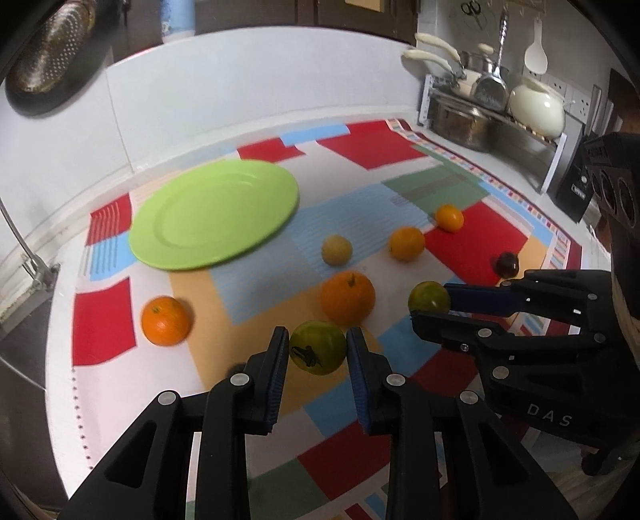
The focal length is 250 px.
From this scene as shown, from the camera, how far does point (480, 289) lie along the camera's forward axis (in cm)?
13.2

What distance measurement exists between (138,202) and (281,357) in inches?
14.54

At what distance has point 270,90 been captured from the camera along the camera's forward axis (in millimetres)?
350

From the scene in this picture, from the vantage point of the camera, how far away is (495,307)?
12.5cm

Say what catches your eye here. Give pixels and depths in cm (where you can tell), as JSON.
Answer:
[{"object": "white kettle", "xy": [536, 106]}, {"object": "empty green plate", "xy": [214, 214], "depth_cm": 27.0}, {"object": "green tomato", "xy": [318, 347], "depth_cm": 10.4}]

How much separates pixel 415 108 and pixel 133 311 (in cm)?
77.0

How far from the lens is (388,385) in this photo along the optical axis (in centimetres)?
7.3

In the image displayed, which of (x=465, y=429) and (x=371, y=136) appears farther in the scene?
(x=371, y=136)

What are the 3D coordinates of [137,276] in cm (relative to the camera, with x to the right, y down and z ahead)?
(-19.3, 0.5, 21.3)

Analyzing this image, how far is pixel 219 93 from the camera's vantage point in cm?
30.7

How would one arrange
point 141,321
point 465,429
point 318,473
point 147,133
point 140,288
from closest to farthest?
point 465,429
point 318,473
point 141,321
point 140,288
point 147,133

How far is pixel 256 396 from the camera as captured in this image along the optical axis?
2.79 inches

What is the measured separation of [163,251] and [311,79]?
1.345 feet

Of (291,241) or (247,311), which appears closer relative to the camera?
(247,311)

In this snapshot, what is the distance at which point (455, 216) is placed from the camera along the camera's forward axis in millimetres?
241

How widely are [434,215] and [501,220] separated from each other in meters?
0.12

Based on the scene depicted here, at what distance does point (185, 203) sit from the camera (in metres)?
0.29

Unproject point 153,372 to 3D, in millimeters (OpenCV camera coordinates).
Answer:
(-128, 79, 149)
